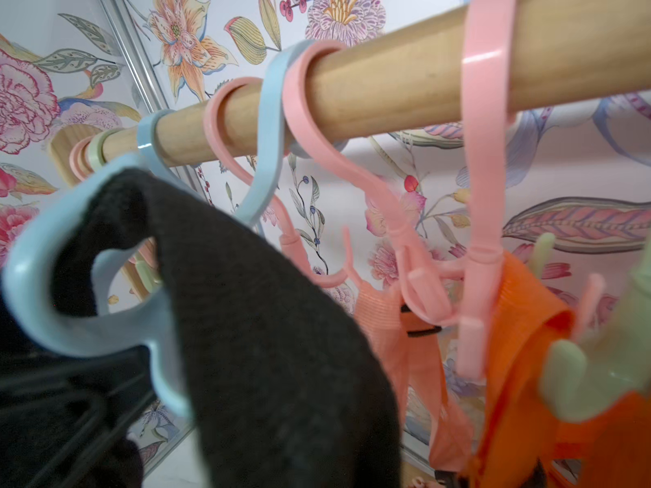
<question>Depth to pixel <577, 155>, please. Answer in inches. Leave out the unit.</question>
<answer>8.3</answer>
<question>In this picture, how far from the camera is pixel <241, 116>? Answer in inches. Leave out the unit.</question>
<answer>4.3</answer>
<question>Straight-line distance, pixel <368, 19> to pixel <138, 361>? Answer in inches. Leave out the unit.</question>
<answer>12.2</answer>
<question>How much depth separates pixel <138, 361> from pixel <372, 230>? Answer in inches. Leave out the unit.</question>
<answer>12.3</answer>
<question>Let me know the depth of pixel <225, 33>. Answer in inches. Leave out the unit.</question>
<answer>15.1</answer>
